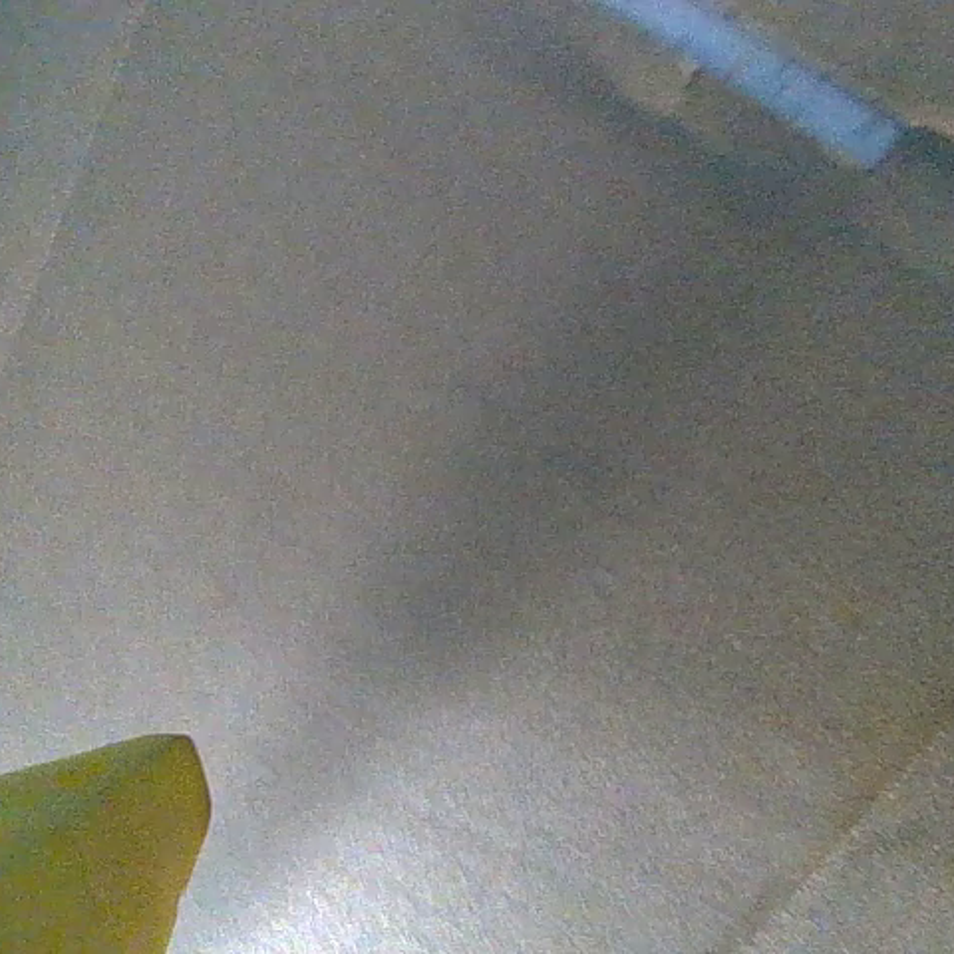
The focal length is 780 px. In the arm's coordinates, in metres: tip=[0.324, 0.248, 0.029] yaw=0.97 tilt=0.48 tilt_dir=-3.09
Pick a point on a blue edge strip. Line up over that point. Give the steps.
Blue edge strip: pixel (726, 50)
Where the gripper would land: (627, 717)
Gap right in the image ≈ 0.014 m
Gap up in the image ≈ 0.088 m
Image right, in the arm's axes = (cos(yaw), sin(yaw)) = (cos(0.97), sin(0.97)) = (0.565, 0.825)
Image up, in the arm's axes = (-sin(yaw), cos(yaw)) = (-0.825, 0.565)
Move = gap right × image right + gap up × image up = 0.014 × (0.565, 0.825) + 0.088 × (-0.825, 0.565) = (-0.065, 0.061) m
New position = tip + move = (0.324, 0.248) + (-0.065, 0.061) = (0.259, 0.309) m
Distance to move = √((-0.065)² + 0.061²) = 0.089 m
Already lined up (within 0.02 m)? 0.089 ≥ 0.02, so no
